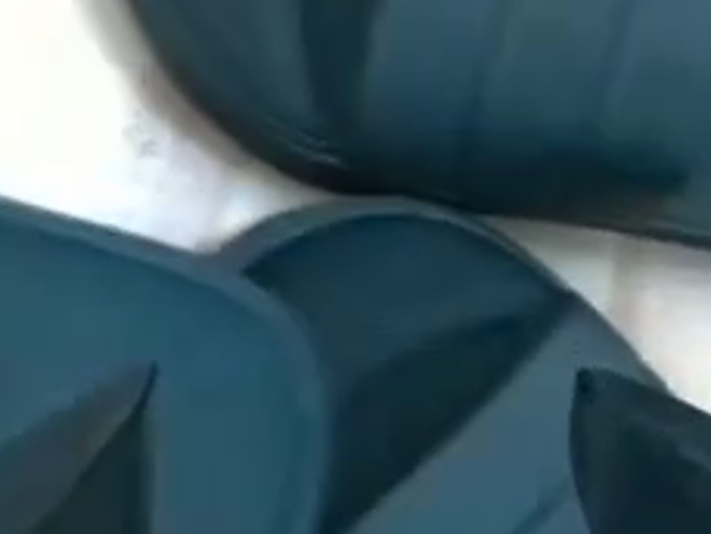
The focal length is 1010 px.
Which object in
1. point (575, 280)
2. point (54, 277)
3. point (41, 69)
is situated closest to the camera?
point (54, 277)

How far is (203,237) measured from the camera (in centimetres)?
23.2

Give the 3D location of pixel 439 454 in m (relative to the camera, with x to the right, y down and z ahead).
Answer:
(0.016, 0.036, 0.196)

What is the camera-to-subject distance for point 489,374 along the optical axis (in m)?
0.210

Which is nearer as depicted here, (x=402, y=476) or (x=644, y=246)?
(x=402, y=476)

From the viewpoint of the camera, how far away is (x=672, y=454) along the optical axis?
0.283ft

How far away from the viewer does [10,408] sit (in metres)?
0.181

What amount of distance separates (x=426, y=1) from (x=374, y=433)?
0.283 ft

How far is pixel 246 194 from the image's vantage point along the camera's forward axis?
0.236 metres

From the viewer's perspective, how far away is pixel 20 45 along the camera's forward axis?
0.218 metres

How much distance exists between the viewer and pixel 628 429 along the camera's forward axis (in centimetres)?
9.4

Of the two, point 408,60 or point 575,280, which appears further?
point 575,280

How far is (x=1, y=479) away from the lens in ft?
0.247

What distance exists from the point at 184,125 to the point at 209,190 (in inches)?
0.64

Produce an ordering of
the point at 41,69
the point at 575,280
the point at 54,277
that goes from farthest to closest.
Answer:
the point at 575,280 > the point at 41,69 > the point at 54,277

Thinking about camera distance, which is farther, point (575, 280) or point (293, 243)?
point (575, 280)

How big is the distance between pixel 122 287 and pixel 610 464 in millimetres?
105

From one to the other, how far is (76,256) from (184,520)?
0.051m

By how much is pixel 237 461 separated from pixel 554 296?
0.083 meters

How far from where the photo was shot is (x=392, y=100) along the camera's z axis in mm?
198

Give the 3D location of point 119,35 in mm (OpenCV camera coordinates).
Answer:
(-55, -53, 227)

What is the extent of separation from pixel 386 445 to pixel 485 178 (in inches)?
2.37

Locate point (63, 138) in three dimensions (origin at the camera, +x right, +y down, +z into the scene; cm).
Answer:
(-6.6, -2.9, 22.0)
